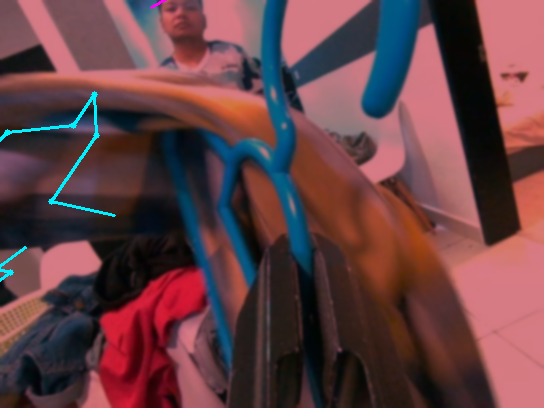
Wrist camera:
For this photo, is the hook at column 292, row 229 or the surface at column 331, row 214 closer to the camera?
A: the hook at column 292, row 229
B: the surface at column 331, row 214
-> A
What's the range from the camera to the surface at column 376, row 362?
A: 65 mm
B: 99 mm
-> A
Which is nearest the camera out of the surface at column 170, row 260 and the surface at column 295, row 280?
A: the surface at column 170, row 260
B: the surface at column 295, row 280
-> B
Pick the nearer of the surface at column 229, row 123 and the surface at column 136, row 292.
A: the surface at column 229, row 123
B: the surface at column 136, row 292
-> A
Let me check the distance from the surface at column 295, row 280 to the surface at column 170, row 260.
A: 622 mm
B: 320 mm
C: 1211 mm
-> A
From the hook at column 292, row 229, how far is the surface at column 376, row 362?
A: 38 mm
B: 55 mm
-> A
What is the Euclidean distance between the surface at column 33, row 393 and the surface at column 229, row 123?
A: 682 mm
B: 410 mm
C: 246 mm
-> A
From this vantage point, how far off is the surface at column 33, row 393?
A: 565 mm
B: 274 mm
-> A
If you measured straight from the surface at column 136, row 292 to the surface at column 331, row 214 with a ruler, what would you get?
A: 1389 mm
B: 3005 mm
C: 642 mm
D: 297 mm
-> C
